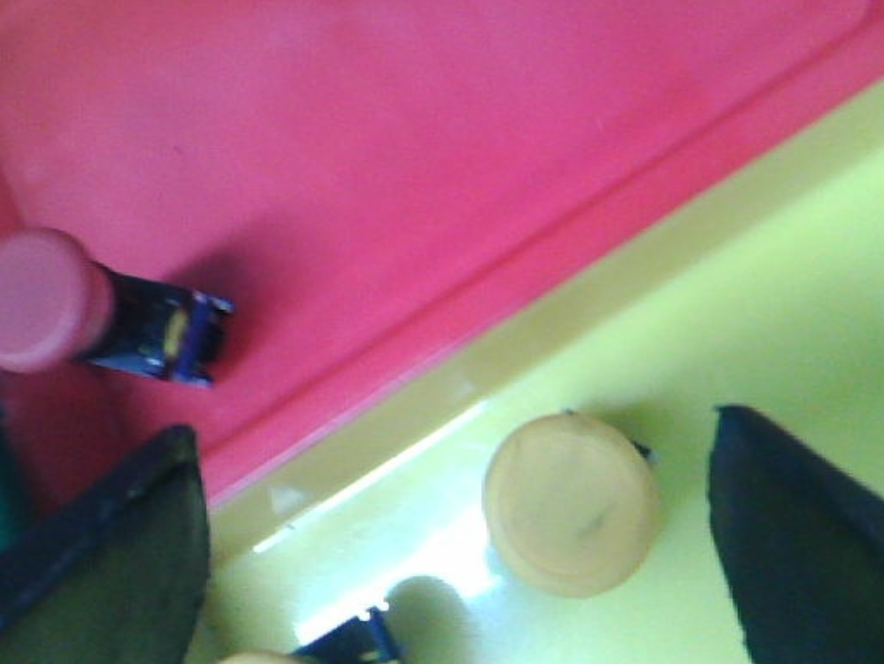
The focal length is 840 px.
If the gripper has to get away from the yellow button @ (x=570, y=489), which way should it move vertically in the image, down or up? Format: JSON
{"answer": "up"}
The red tray @ (x=360, y=98) stays where it is. Does the yellow button need to be moved left or right to reach it? Format: JSON
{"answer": "left"}
From where the camera sits, is the yellow button farther or closer than the red tray @ (x=360, y=98)? Format: JSON
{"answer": "closer"}
